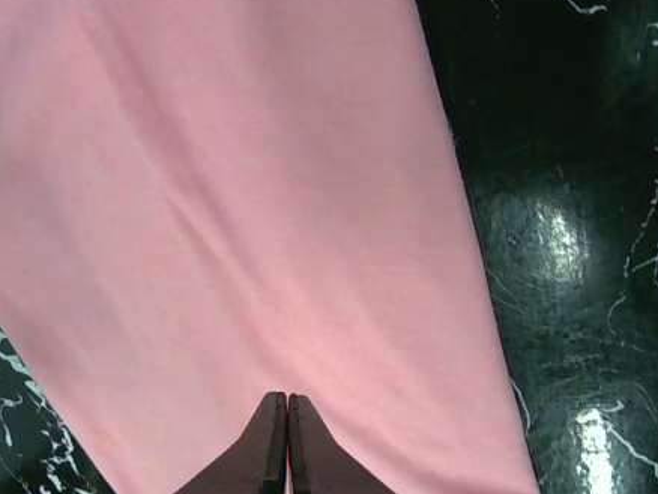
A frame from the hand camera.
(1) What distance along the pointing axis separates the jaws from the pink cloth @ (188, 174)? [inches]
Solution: Estimated 3.6 in.
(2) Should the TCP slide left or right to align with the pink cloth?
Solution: Left, no doubt.
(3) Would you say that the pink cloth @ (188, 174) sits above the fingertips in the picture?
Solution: Yes.
